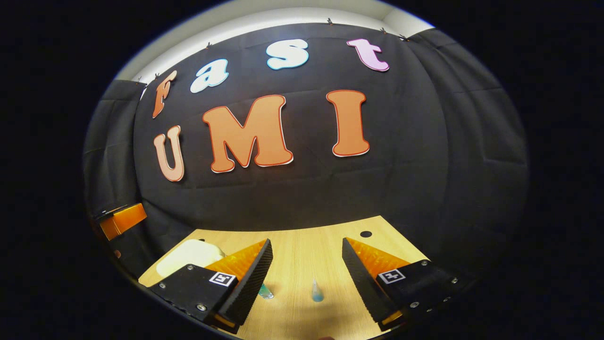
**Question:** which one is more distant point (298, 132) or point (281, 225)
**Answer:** Point (281, 225)

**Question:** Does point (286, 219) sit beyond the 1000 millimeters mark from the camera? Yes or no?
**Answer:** No

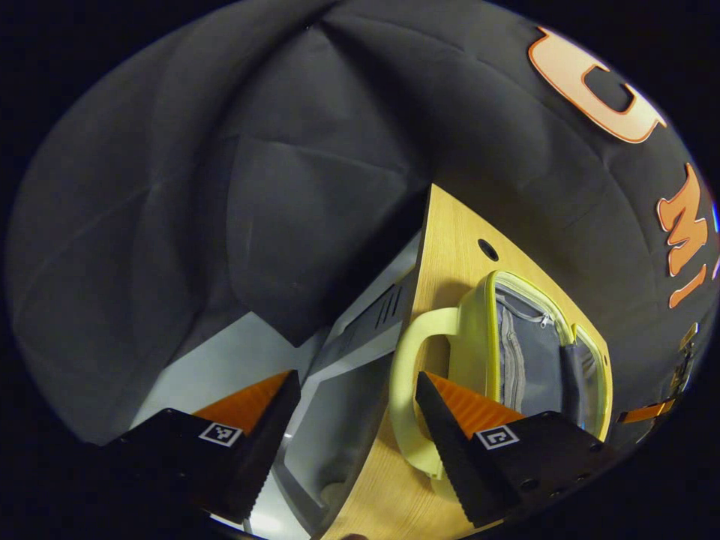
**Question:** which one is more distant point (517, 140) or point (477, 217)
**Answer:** Point (477, 217)

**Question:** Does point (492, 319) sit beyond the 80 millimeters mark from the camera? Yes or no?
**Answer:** Yes

